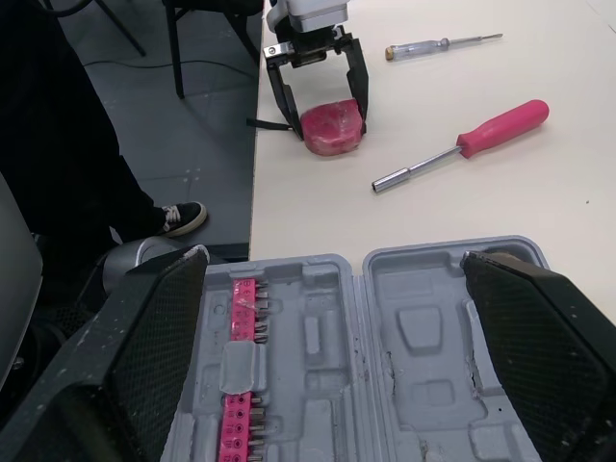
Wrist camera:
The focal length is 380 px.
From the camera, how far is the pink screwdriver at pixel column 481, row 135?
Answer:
0.315 metres.
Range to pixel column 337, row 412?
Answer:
0.215 metres.
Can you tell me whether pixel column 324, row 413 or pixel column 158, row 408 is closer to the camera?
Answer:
Pixel column 158, row 408.
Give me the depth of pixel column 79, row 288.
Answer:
0.345 metres.
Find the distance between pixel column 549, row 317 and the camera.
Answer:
0.066 metres.
